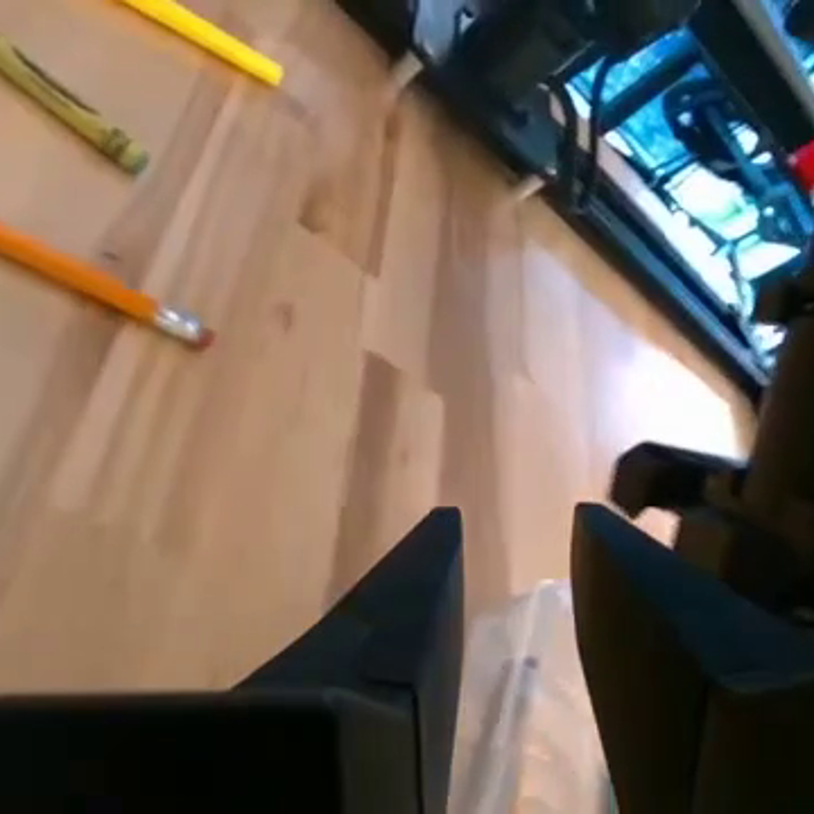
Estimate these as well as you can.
In a 180-degree rotated copy of this photo, is the gripper to the left of the yellow pencil at (236, 57)?
A. no B. yes
B
Suppose the yellow pencil at (236, 57) and a cup placed at the exact middle of the image trade positions. Which way does the yellow pencil at (236, 57) travel, left or right?
A. left B. right
B
